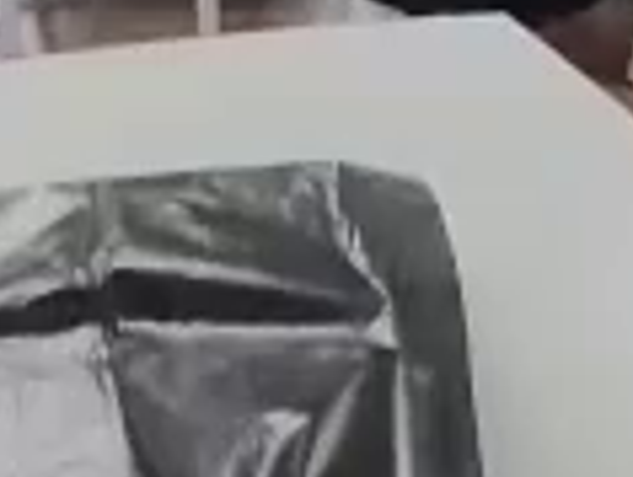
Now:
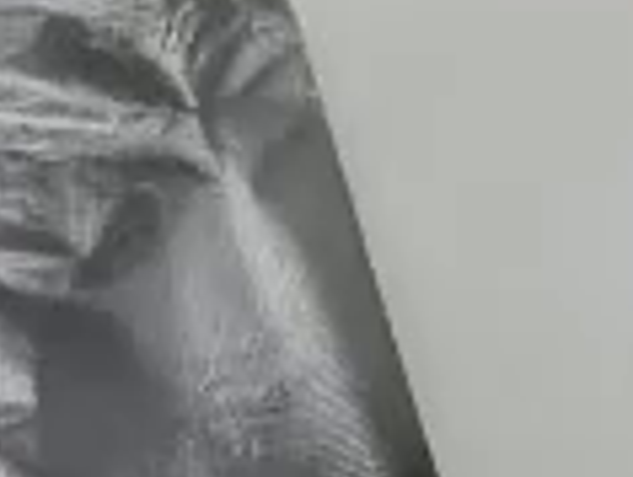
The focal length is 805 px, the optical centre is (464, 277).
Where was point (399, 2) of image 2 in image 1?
[489, 211]
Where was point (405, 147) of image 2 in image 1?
[525, 333]
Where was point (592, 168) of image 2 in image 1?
out of view
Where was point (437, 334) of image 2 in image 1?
[583, 472]
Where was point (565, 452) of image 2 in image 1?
out of view
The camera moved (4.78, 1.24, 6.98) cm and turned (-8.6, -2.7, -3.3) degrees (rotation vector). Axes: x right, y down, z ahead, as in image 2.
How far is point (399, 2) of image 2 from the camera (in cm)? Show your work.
In image 1: (489, 211)
Lens distortion: too large to triangulate
Depth ≈ 24.1 cm
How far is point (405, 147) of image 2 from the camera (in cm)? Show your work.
In image 1: (525, 333)
Lens distortion: small
Without the rotation = (525, 333) rotated by (8.6, 2.7, 3.3) degrees = (564, 217)
Disparity in x = 564 - 405 = 159 px
Pixels from centre = 564 - 464 = 100 px
Depth = (focal length * move right - pixels from centre * move ahead) / disparity = (805 * 4.78 - 100 * 6.98) / 159 = (3847.9 - 698) / 159 = 3149.9 / 159 = 19.8 cm
